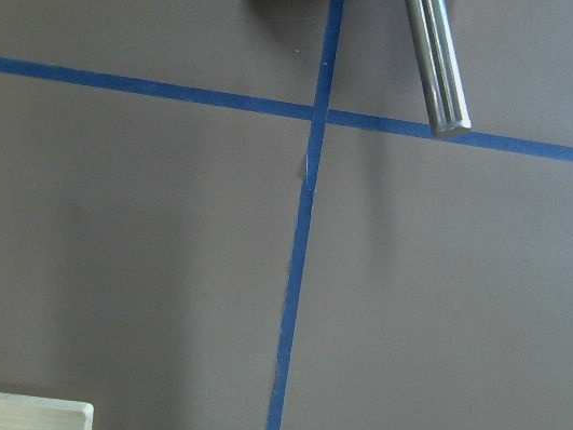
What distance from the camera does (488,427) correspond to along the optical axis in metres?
0.374

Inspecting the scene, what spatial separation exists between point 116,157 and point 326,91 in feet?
0.513

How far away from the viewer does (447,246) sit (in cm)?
36.9

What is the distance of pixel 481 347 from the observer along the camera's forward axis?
373 millimetres

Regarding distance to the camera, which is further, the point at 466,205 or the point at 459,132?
the point at 466,205

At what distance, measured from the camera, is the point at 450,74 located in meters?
0.251

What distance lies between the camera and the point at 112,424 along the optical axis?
356 mm

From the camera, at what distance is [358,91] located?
36.1 centimetres

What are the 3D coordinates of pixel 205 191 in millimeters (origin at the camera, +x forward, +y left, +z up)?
(356, 58, 17)

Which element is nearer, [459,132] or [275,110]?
[459,132]

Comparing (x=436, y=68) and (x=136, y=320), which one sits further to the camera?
(x=136, y=320)

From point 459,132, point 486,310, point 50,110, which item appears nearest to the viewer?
point 459,132

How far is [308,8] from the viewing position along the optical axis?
357mm

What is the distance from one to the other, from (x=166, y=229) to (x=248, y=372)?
0.119 meters

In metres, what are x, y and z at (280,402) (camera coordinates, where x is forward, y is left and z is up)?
(0.363, 0.005, -0.137)

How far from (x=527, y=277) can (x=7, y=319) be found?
379 mm

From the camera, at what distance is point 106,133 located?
0.350 metres

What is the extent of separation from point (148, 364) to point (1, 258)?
0.127 m

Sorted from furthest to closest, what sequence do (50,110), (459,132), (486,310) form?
(486,310) > (50,110) > (459,132)

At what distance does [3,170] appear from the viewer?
1.137ft

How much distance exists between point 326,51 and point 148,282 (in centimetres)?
20.8

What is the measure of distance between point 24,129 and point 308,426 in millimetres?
293

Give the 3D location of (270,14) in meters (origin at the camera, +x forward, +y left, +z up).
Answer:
(0.355, 0.011, 0.142)
